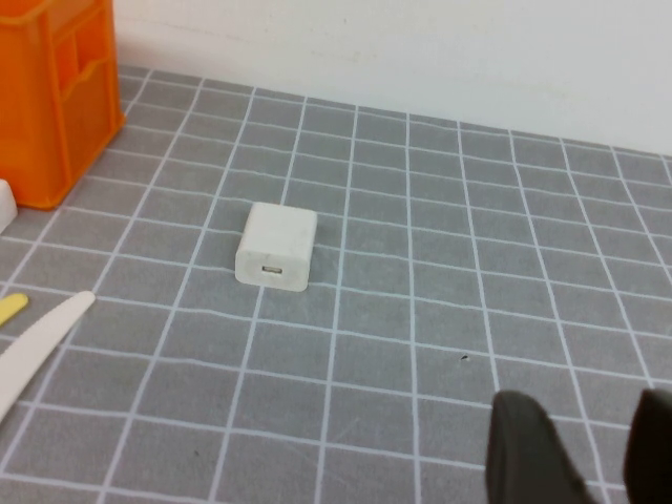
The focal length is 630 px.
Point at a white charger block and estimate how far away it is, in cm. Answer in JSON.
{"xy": [274, 254], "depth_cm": 38.7}
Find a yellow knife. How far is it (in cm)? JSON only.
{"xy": [17, 299], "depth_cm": 37.1}
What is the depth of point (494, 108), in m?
0.582
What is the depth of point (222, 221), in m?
0.446
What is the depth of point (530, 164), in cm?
55.1
